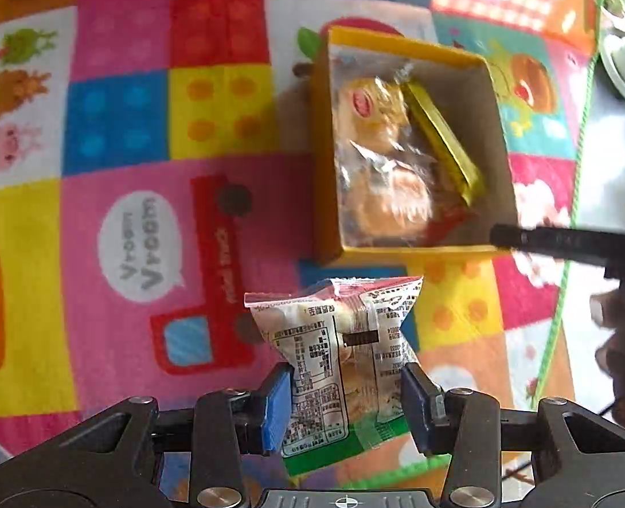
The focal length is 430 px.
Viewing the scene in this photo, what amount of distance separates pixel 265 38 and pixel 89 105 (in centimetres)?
18.2

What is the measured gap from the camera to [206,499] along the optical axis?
6.1cm

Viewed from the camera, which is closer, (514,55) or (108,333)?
(108,333)

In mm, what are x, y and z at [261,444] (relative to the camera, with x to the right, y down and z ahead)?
(-13, 45, 94)

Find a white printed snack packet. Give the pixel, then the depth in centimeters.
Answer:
[337, 343], 13.3 centimeters

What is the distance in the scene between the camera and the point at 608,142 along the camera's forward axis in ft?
4.286

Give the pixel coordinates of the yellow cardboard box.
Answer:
[326,166]

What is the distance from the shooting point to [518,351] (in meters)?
0.405

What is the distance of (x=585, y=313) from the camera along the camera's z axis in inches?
17.13

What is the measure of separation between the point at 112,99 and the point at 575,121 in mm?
577

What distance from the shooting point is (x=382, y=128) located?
0.338 metres

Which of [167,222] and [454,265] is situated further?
[454,265]

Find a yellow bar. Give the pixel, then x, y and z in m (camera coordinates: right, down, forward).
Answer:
[444, 137], at (0.115, -0.104, 0.358)

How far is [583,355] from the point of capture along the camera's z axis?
42.4cm

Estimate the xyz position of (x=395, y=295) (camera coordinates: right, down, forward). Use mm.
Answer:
(28, 14, 140)

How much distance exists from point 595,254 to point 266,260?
0.248 m

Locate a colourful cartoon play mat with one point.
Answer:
(113, 120)

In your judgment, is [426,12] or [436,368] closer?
[436,368]

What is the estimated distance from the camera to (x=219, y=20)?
1.245ft

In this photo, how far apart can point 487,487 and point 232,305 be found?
29.5 cm

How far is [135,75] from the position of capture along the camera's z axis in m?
0.348
